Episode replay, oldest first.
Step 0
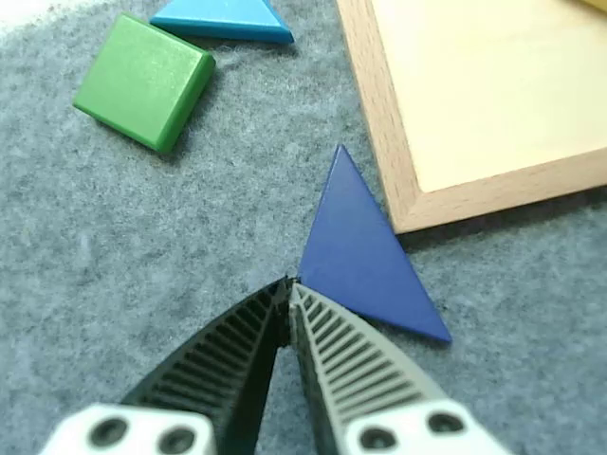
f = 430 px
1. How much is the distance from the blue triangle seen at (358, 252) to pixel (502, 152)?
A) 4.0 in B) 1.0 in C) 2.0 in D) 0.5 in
C)
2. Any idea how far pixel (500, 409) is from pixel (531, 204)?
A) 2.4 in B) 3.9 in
A)
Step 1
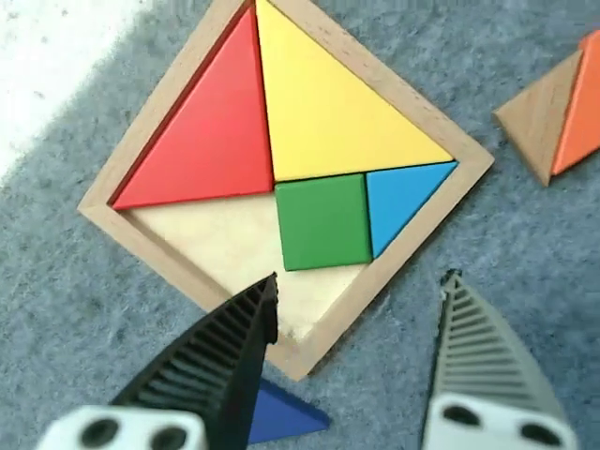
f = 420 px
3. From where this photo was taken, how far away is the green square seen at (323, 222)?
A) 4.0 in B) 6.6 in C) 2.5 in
B)
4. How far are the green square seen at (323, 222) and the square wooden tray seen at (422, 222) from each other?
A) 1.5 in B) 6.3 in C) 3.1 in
A)
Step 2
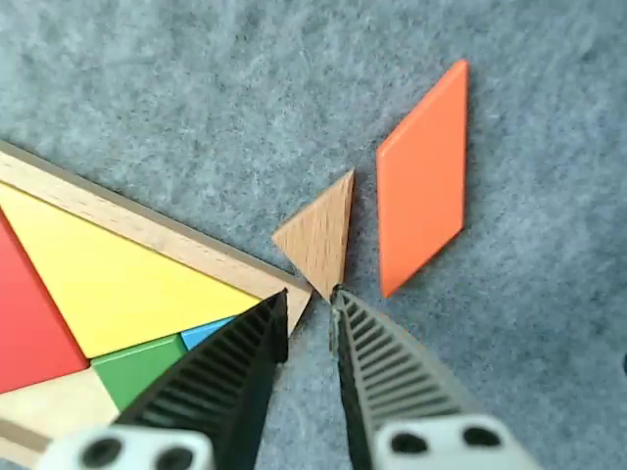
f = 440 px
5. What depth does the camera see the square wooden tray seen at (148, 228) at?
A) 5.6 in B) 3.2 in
A)
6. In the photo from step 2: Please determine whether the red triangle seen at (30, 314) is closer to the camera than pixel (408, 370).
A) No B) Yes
A)
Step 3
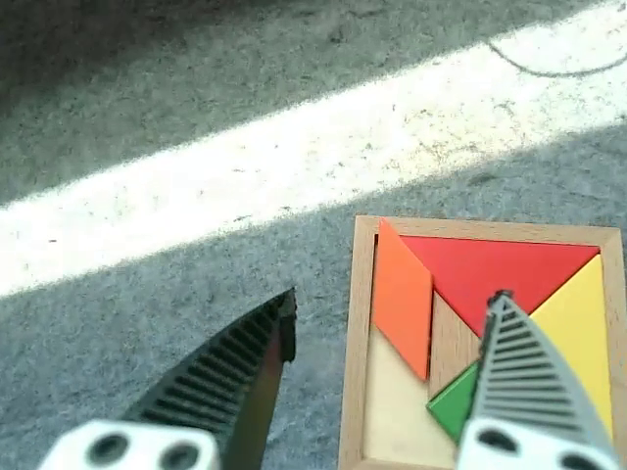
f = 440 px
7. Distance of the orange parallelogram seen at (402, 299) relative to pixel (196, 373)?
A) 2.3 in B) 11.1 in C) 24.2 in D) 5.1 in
D)
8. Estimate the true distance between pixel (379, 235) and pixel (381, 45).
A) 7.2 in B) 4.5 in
B)
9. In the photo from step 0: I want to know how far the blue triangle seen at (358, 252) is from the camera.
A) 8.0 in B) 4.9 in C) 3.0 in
B)
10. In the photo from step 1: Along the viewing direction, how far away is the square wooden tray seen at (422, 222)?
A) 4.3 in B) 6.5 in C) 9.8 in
B)
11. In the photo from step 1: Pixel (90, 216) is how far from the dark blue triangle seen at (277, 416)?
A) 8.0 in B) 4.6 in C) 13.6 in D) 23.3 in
B)
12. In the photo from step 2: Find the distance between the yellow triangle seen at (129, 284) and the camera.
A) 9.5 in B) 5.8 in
B)
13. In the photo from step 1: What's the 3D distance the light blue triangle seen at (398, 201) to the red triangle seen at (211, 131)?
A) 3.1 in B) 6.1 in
A)
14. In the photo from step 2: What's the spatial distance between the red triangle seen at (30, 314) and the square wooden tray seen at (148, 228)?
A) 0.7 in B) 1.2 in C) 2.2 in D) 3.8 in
C)
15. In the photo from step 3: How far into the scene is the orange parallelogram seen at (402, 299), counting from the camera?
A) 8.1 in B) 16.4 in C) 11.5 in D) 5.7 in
A)
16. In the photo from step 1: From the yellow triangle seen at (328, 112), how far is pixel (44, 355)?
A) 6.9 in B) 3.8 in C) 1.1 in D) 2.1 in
A)
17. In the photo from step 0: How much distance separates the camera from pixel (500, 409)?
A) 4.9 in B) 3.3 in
A)
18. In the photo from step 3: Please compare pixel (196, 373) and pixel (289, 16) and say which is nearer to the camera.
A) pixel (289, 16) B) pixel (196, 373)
B)
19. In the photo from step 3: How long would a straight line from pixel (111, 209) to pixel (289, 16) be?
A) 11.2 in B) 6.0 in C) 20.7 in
B)
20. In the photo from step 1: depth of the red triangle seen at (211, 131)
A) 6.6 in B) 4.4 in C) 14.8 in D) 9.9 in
A)
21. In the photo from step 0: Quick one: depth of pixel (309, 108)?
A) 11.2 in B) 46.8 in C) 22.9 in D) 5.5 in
D)
